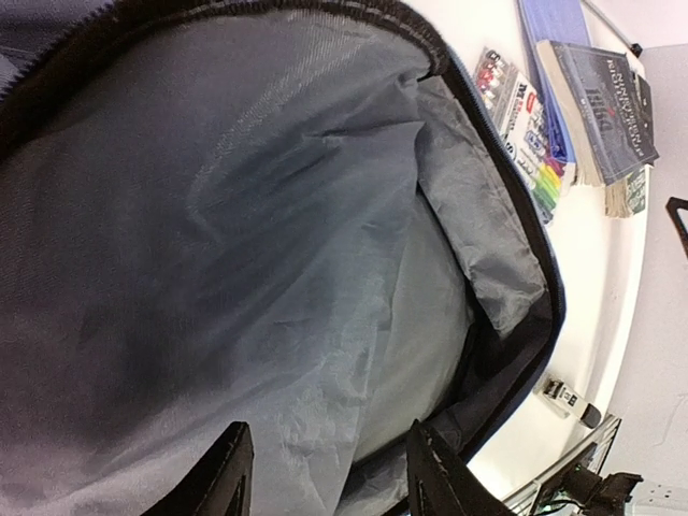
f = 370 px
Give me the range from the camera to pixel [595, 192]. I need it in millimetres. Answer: about 374 millimetres
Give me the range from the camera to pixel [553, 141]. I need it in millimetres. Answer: about 288 millimetres
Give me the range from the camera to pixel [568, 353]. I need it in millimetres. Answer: about 401 millimetres
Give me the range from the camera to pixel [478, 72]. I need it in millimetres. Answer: about 257 millimetres
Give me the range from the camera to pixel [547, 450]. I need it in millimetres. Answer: about 442 millimetres
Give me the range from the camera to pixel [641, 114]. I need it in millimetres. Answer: about 335 millimetres
